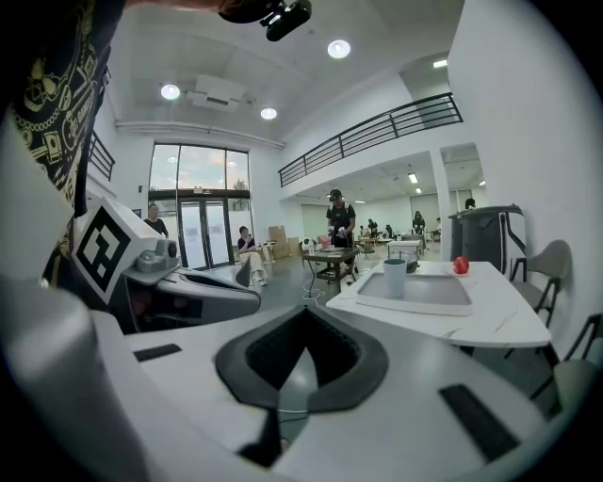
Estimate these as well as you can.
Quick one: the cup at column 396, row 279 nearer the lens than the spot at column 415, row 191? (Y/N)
Y

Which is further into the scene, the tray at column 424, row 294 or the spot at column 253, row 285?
spot at column 253, row 285

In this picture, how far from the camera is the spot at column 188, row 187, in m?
3.79

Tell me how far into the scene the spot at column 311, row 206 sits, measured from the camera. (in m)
6.96

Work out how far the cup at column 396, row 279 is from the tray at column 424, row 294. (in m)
0.13

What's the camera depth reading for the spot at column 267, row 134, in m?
4.94

